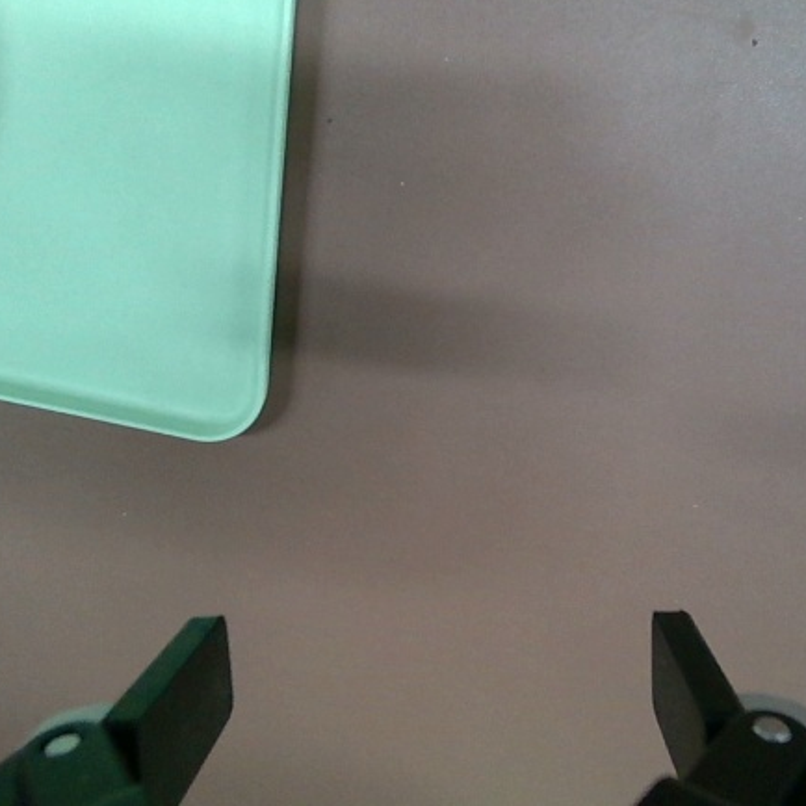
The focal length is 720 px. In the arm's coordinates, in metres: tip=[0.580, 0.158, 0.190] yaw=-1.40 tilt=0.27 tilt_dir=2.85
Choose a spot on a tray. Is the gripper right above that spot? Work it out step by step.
Tray: at (78, 194)
Spot straight below the gripper: (510, 351)
Offset right in the picture ≈ -0.199 m
Offset up in the picture ≈ 0.074 m
Picture right, in the arm's axes = (cos(yaw), sin(yaw)) = (cos(-1.40), sin(-1.40)) = (0.170, -0.985)
Picture up, in the arm's axes = (-sin(yaw), cos(yaw)) = (0.985, 0.170)
Move = offset right × picture right + offset up × picture up = -0.199 × (0.170, -0.985) + 0.074 × (0.985, 0.170) = (0.039, 0.209) m
Goal = tip + move = (0.580, 0.158) + (0.039, 0.209) = (0.619, 0.367) m
Distance to move = √(0.039² + 0.209²) = 0.213 m
Lined up (within 0.02 m)? 0.213 ≥ 0.02, so no
